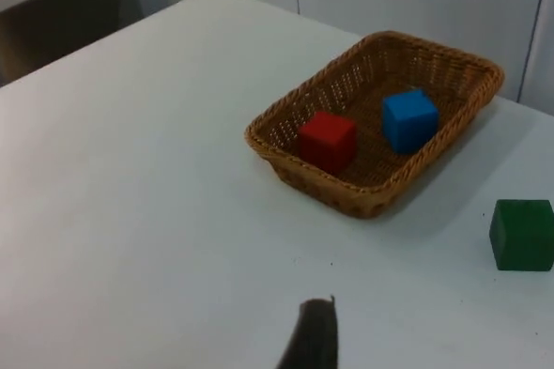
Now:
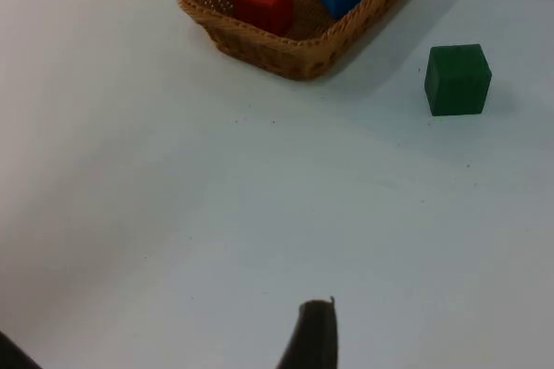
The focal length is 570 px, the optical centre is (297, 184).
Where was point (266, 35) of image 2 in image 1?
[328, 178]
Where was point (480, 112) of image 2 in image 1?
[549, 269]
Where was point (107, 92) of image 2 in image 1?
[171, 220]
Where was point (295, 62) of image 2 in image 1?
[356, 204]
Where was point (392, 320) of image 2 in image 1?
out of view
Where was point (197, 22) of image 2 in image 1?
[262, 157]
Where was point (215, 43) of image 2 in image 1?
[278, 174]
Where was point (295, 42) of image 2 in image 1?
[357, 188]
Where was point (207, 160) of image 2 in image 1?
[263, 303]
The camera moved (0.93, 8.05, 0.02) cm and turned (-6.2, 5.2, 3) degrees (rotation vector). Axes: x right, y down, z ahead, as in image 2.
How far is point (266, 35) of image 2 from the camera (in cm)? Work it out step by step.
In image 1: (328, 178)
Lens distortion: small
Without the rotation = (328, 178) rotated by (6.2, -5.2, -3) degrees = (274, 116)
Disparity in y = 116 − 35 = 81 px
Pixels from centre = 116 − 184 = -68 px
Depth = (focal length × move down − pixels from centre × move ahead) / disparity = (570 × 8.05 − (-68) × 0.02) / 81 = (4588.5 − (-1.36)) / 81 = 4589.86 / 81 = 56.7 cm
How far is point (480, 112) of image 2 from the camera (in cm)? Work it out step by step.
In image 1: (549, 269)
Lens distortion: small
Without the rotation = (549, 269) rotated by (6.2, -5.2, -3) degrees = (490, 193)
Disparity in y = 193 − 112 = 81 px
Pixels from centre = 193 − 184 = 9 px
Depth = (focal length × move down − pixels from centre × move ahead) / disparity = (570 × 8.05 − 9 × 0.02) / 81 = (4588.5 − 0.18) / 81 = 4588.32 / 81 = 56.6 cm
